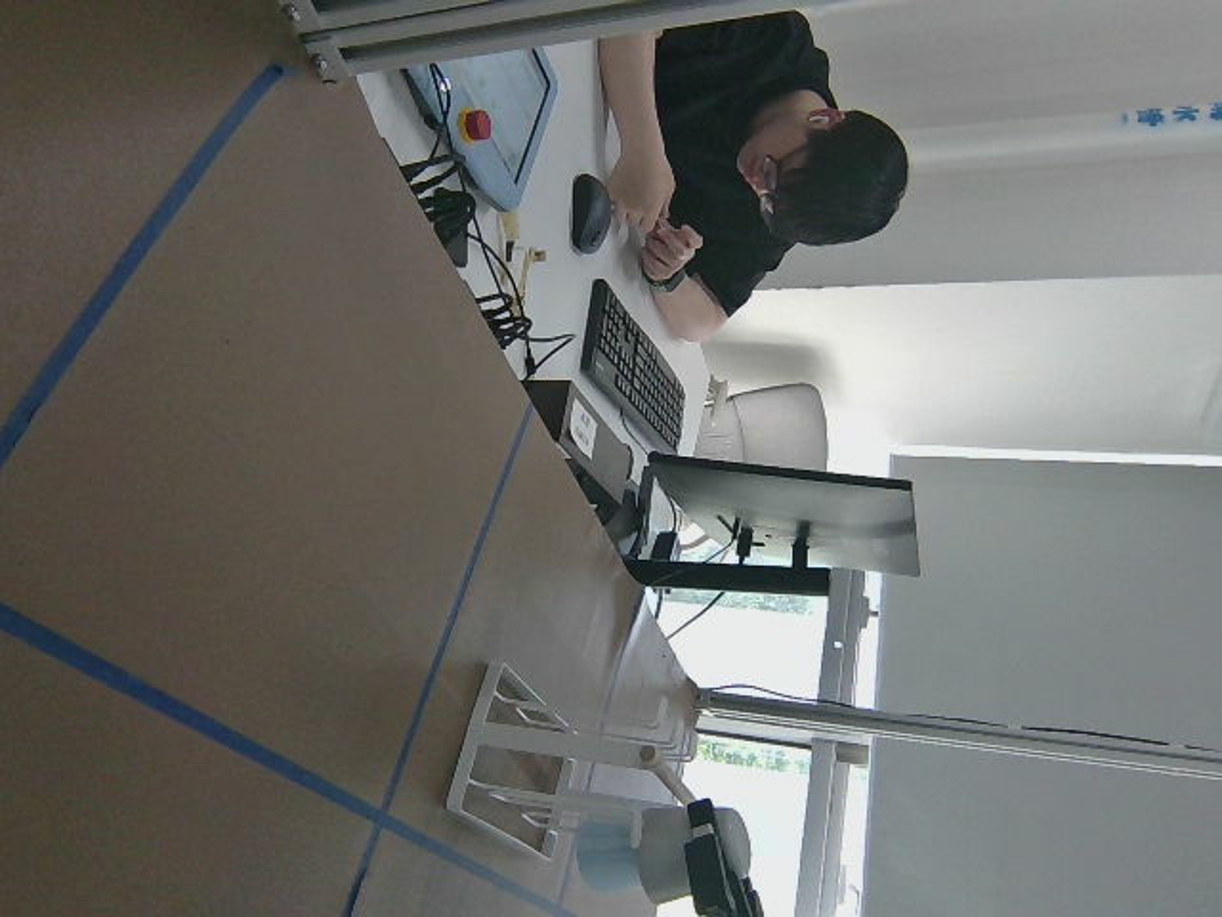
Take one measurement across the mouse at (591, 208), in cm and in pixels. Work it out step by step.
True size ≈ 9.8 cm
Edges: (591, 176), (591, 251)
Size in pixels = 251 − 176 = 75 px
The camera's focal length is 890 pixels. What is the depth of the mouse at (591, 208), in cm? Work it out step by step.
Distance = focal length × true size ÷ size in pixels = 890 × 9.8 ÷ 75 = 116.3 cm
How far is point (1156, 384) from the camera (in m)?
2.399
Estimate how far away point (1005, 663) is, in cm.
250.9
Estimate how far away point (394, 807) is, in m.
0.678
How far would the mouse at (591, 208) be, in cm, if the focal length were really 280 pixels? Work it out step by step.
Distance = focal length × true size ÷ size in pixels = 280 × 9.8 ÷ 75 = 36.6 cm
